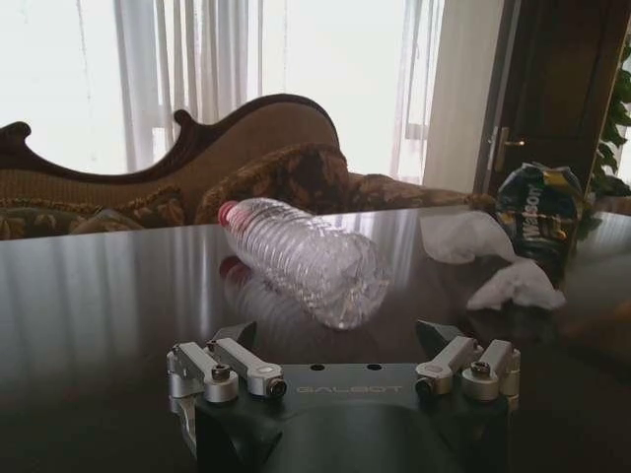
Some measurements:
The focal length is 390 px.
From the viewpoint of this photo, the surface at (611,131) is 2.408m away.
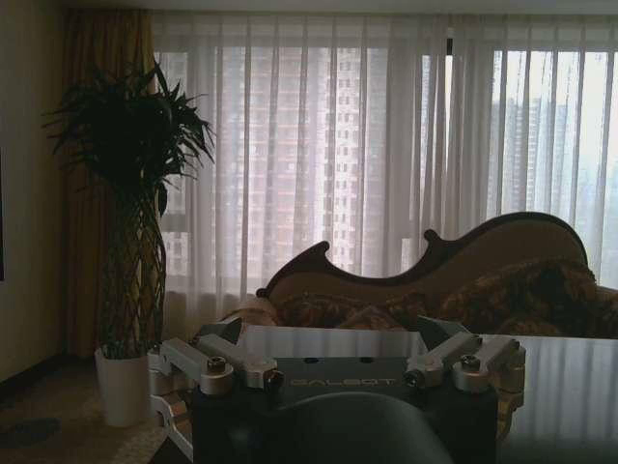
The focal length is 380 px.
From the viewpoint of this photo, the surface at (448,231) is 2.498m away.
